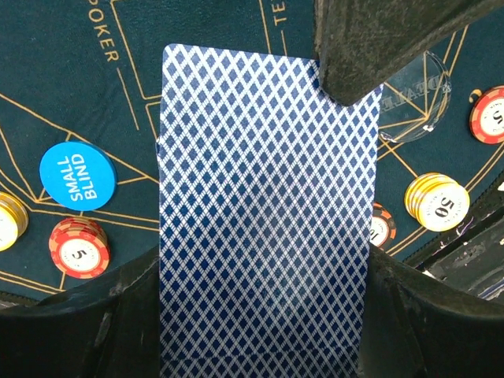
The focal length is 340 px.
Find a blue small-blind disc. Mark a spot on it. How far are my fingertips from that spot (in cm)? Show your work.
Where the fingertips would meet: pixel (269, 232), depth ≈ 14.9 cm
Blue small-blind disc: pixel (78, 172), depth ≈ 23.2 cm
Ahead = object depth − fingertip depth = 23.2 − 14.9 = 8.3 cm
Right of the fingertips ≈ -13.3 cm
Down from the fingertips ≈ -3.1 cm
Total distance = √(ahead² + right² + down²) = √(8.3² + (-13.3)² + (-3.1)²) = 16.0 cm
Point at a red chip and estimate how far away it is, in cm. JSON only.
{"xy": [498, 113], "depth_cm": 24.3}
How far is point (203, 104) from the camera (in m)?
0.089
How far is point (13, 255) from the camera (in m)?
0.256
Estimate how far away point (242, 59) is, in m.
0.089
